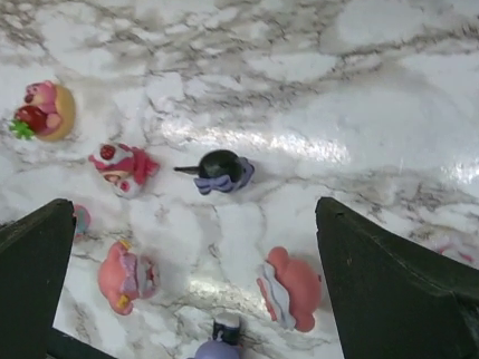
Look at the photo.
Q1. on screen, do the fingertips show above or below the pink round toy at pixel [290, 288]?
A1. above

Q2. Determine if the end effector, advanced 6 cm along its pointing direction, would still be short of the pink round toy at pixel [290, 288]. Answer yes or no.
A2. no

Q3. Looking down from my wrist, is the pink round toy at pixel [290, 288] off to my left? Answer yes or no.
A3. no

